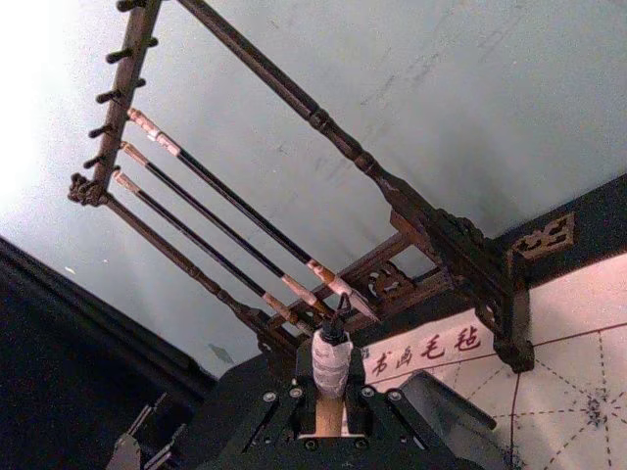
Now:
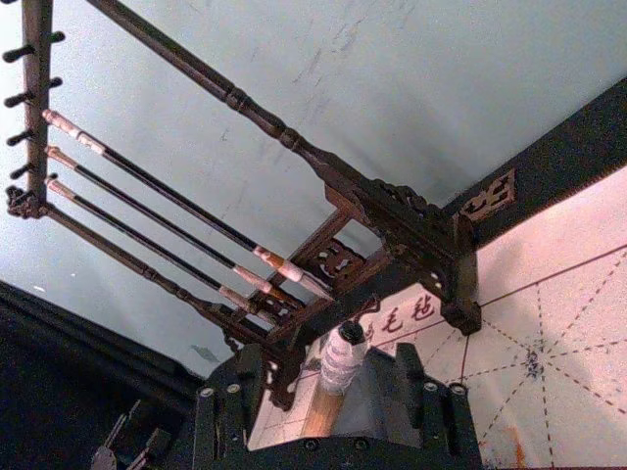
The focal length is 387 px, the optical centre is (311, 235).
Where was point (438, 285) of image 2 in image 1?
[493, 319]
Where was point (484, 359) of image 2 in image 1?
[538, 400]
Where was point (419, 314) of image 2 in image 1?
[463, 345]
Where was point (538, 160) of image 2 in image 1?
[600, 206]
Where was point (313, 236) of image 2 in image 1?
[369, 256]
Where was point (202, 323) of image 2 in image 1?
[227, 324]
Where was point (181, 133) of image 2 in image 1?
[240, 140]
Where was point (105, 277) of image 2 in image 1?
[137, 267]
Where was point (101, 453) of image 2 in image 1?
[124, 440]
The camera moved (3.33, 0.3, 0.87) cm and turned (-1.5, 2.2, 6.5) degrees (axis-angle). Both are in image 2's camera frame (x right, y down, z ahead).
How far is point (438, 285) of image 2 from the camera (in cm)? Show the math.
Same point in image 1: (493, 319)
Lens distortion: small
Without the rotation = (493, 319) rotated by (1.5, -2.2, -6.5) degrees = (482, 287)
Parallax in x = 482 - 438 = 44 px
Pixels from centre = 482 - 311 = 171 px
Depth = (focal length · move right - pixels from centre · move ahead) / parallax = (387 · 3.33 - 171 · 0.87) / 44 = (1288.71 - 148.77) / 44 = 1139.94 / 44 = 25.9 cm
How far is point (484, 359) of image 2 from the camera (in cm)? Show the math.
Same point in image 1: (538, 400)
Lens distortion: small
Without the rotation = (538, 400) rotated by (1.5, -2.2, -6.5) degrees = (532, 360)
Parallax in x = 532 - 484 = 48 px
Pixels from centre = 532 - 311 = 221 px
Depth = (focal length · move right - pixels from centre · move ahead) / parallax = (387 · 3.33 - 221 · 0.87) / 48 = (1288.71 - 192.27) / 48 = 1096.44 / 48 = 22.8 cm
